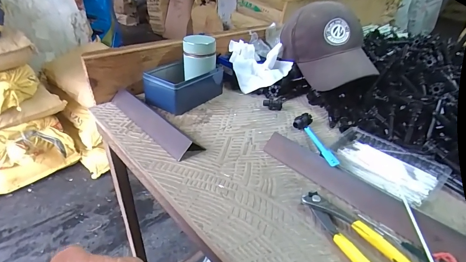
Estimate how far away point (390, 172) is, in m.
0.40
